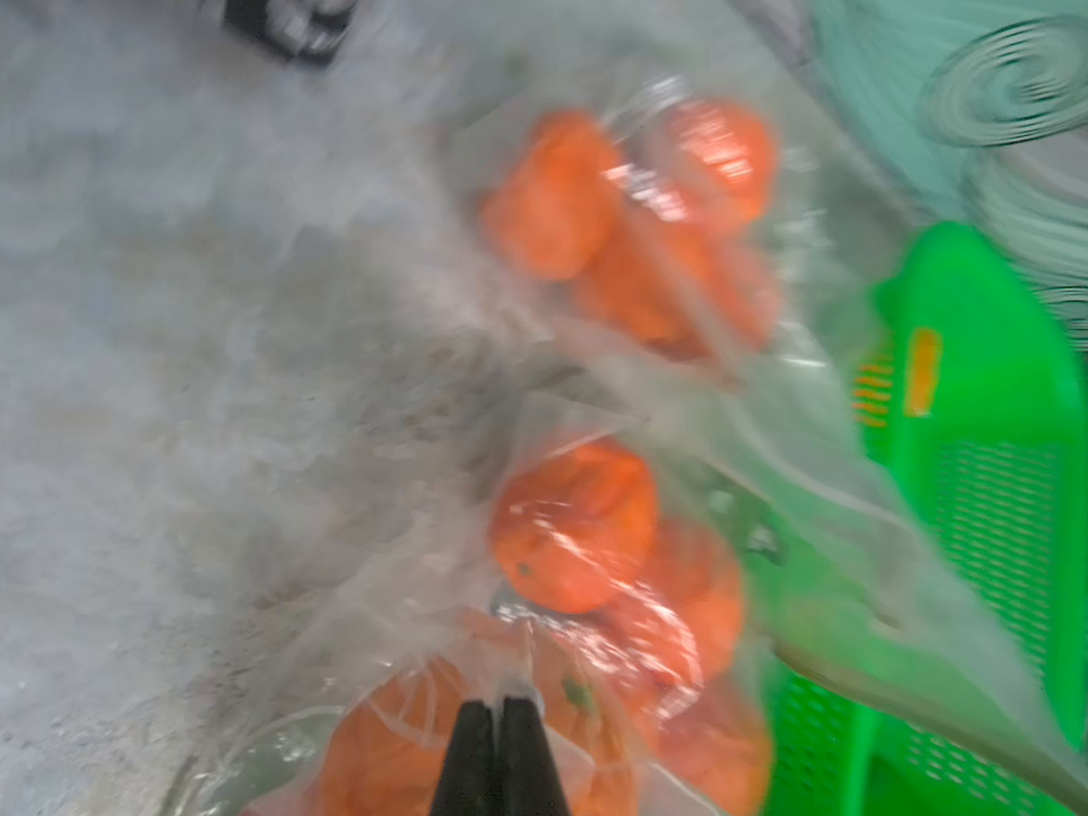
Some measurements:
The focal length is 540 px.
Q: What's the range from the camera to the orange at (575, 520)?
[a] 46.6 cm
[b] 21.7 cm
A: b
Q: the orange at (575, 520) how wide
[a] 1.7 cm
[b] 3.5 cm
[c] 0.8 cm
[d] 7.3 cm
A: d
